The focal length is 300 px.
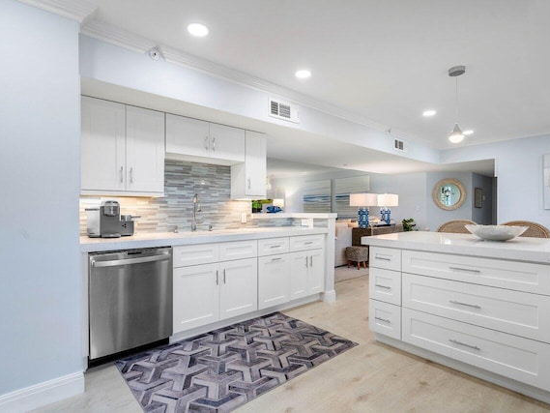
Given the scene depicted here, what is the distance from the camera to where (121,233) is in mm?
2617

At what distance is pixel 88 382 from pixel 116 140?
1825 millimetres

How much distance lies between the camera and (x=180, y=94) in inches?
98.9

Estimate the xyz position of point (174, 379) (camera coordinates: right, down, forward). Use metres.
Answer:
(-0.69, 1.19, 2.07)

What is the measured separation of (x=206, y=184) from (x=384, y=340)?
245 cm

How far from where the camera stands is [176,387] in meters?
1.98

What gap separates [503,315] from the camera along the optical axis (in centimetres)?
189

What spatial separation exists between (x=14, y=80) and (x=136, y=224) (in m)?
1.58

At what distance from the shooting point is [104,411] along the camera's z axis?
5.68ft

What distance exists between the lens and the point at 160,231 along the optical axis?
3.16 m

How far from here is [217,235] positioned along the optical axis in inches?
111

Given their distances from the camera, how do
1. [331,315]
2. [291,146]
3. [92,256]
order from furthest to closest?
1. [291,146]
2. [331,315]
3. [92,256]

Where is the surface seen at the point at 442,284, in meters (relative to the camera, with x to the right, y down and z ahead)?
(1.20, 0.56, 2.16)

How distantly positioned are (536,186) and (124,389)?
6.21m

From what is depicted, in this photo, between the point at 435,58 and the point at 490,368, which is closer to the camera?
the point at 490,368

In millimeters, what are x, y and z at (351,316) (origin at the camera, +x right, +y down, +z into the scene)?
(830, 1197, 3269)

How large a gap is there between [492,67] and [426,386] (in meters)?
2.72

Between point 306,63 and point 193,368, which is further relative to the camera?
point 306,63

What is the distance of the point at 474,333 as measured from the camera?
6.59ft

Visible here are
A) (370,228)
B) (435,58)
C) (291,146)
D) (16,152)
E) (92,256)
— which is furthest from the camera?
(370,228)

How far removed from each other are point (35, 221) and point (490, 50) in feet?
11.4

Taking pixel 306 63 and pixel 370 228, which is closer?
pixel 306 63

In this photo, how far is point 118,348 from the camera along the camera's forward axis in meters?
2.27
